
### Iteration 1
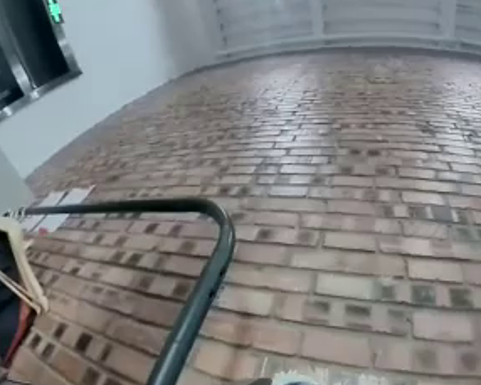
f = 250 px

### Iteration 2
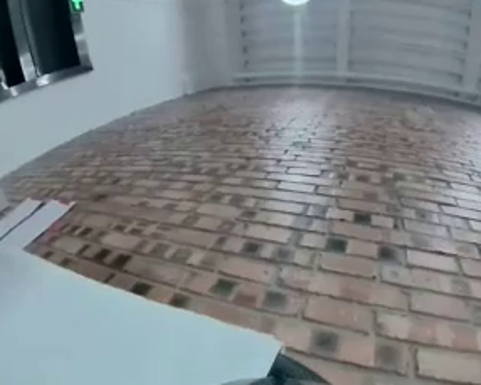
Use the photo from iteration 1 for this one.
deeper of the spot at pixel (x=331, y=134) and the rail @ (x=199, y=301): the spot at pixel (x=331, y=134)
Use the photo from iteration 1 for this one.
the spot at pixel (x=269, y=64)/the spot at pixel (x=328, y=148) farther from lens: the spot at pixel (x=269, y=64)
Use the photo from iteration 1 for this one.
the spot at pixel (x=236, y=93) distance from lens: 187 cm
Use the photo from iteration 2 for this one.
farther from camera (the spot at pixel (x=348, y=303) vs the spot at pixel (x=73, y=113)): the spot at pixel (x=73, y=113)
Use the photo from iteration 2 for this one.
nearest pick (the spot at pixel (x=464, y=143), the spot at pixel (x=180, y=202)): the spot at pixel (x=180, y=202)
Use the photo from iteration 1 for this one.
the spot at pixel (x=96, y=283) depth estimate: 62 cm
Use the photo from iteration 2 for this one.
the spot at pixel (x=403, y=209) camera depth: 59 cm
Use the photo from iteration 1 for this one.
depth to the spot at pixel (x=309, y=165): 80 cm
